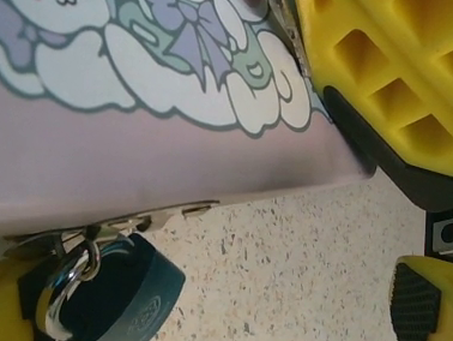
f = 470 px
> Is the padlock located at 116,294 less than 1 centimeter from the gripper's fingertips? Answer in JSON.
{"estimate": false}
